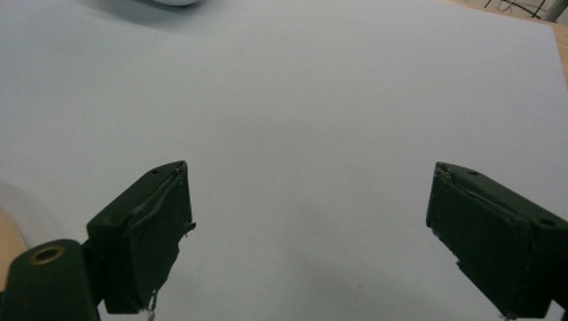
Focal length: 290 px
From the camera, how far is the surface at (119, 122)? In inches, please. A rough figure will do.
Looks like 8in.

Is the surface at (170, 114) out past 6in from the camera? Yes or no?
yes

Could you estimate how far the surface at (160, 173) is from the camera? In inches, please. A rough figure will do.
Looks like 3in.

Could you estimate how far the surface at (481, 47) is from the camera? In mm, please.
I'd estimate 273mm.

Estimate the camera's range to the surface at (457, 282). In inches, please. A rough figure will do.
It's roughly 6in from the lens.

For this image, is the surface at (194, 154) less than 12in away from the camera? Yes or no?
yes

